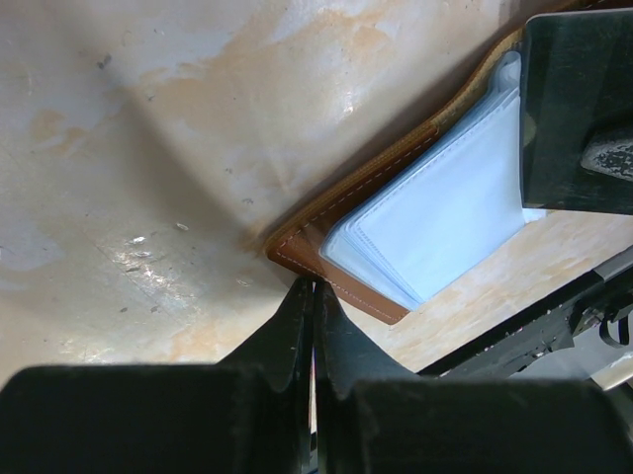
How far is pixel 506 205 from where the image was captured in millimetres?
154

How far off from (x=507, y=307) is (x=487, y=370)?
110 mm

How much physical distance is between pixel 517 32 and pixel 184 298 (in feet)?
0.381

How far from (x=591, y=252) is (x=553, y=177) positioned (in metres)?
0.162

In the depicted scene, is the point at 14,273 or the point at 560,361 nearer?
the point at 14,273

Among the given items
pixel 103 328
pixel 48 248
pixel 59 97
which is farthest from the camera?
pixel 103 328

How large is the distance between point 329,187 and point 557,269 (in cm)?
20.4

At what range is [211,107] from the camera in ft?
0.285

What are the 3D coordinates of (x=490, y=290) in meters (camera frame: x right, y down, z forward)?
(0.097, 0.030, 0.239)

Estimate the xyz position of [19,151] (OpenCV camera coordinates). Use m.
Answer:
(-0.054, -0.016, 0.076)

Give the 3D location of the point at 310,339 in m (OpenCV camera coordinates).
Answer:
(-0.001, 0.023, 0.096)

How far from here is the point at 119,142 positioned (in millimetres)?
84

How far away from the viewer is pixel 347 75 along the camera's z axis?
3.76 inches

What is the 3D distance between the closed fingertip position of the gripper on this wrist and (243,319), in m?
0.026

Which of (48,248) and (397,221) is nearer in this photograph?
(48,248)

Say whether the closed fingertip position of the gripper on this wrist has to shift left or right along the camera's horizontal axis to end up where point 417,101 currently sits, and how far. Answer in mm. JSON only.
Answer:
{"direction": "right", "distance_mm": 28}

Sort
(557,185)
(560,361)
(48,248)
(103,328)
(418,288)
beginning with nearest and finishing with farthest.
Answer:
(48,248), (103,328), (557,185), (418,288), (560,361)

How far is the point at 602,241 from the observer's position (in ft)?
0.861

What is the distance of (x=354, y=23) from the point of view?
8.7cm

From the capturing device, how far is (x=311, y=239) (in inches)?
4.98

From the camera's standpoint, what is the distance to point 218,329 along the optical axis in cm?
14.7

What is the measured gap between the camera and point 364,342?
0.297 feet

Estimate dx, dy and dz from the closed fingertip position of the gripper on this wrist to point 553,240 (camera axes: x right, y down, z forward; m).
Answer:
(0.127, -0.018, 0.076)

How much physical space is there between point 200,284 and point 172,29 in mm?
73

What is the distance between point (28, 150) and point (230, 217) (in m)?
0.047

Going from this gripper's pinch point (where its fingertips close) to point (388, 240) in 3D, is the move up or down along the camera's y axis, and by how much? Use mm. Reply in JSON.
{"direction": "up", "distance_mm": 18}
